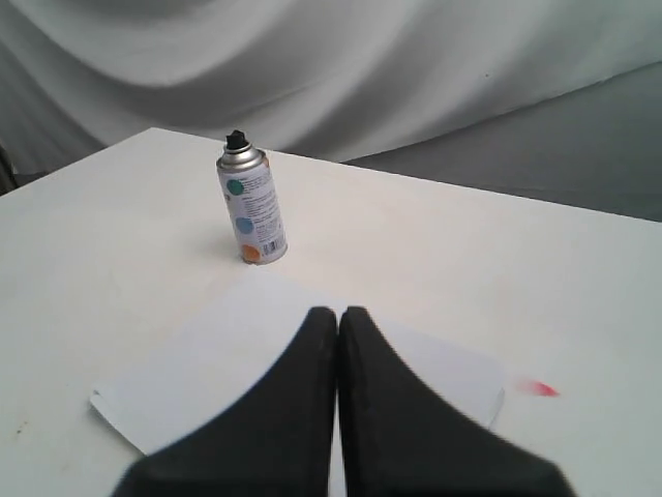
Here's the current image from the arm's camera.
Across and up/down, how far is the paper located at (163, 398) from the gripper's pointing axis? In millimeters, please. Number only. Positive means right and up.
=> -148, -232
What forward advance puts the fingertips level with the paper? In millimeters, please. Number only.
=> 282
